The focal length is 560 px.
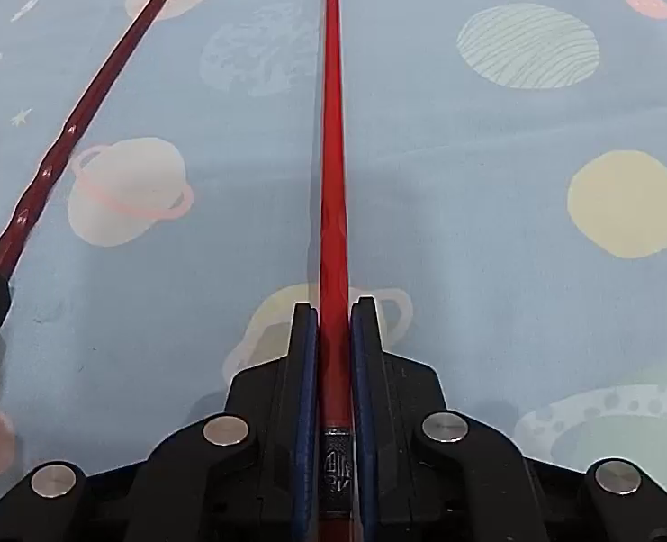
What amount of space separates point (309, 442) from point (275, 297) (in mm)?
61

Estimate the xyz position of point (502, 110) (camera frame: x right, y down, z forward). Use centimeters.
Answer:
(5.1, -4.7, 15.7)

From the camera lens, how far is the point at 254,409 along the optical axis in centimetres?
8.7

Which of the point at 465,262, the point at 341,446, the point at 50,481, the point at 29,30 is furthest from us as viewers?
the point at 29,30

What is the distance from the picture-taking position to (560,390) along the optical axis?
4.56 inches

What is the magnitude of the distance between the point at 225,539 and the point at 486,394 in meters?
0.070

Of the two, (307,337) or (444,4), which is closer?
(307,337)

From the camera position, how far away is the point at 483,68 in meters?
0.166

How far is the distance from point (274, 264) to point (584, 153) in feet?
0.300

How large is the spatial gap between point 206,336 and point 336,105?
79mm

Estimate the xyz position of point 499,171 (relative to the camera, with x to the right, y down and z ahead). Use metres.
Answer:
(0.045, -0.026, 0.146)

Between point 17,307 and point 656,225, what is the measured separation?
18.2 centimetres

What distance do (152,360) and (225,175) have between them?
0.059 m

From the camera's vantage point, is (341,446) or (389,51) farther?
(389,51)

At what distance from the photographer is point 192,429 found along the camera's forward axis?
3.08 inches

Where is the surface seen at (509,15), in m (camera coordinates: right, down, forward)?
(0.063, -0.089, 0.176)

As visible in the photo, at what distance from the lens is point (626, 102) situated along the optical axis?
0.150 meters

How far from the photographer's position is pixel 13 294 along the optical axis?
0.151m

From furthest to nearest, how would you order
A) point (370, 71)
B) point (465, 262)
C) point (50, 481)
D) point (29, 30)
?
point (29, 30) → point (370, 71) → point (465, 262) → point (50, 481)

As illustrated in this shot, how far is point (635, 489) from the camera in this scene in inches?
2.49

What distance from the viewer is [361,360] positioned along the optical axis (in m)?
0.097

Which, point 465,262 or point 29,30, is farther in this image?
point 29,30

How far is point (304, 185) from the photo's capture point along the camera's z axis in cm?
15.4
